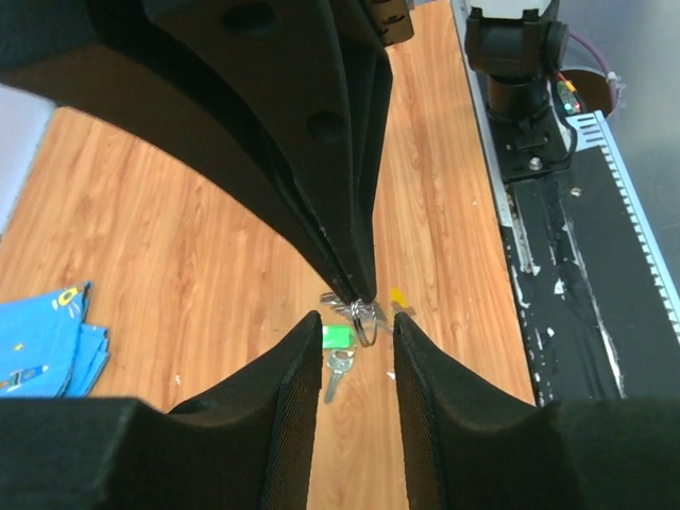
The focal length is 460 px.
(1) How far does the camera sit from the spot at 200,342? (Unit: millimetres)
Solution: About 507 millimetres.
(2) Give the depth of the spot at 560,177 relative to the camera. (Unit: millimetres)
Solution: About 464 millimetres.
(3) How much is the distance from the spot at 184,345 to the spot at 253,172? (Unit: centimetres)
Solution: About 45.3 centimetres.
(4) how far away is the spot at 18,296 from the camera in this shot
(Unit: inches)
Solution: About 25.0 inches.
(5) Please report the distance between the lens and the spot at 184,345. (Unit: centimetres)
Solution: About 51.2 centimetres.
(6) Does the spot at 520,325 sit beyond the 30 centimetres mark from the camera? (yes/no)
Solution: Yes.
